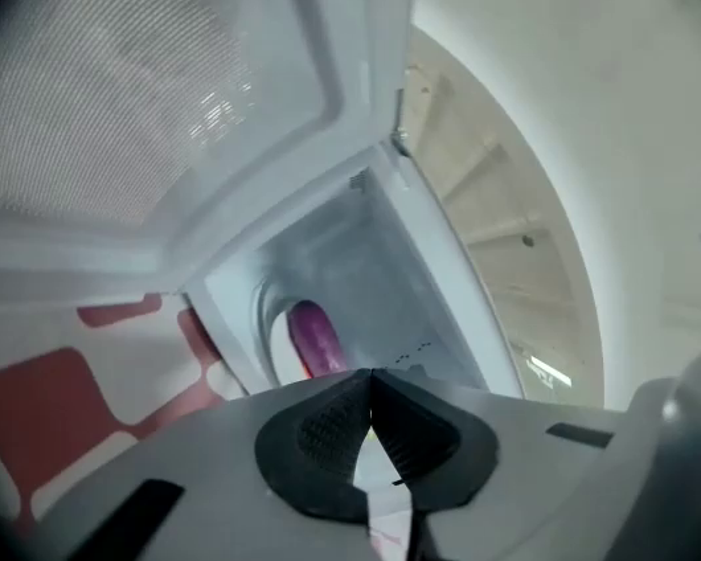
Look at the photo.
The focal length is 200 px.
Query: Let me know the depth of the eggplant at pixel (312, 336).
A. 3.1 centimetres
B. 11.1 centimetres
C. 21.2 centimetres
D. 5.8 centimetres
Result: C
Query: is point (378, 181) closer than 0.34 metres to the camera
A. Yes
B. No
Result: A
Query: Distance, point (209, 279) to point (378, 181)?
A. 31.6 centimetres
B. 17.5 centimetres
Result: B
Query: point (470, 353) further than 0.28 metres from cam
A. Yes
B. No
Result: B
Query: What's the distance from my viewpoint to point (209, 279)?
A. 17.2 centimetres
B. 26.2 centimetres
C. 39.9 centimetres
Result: A
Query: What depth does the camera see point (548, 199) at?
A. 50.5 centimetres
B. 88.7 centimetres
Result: B
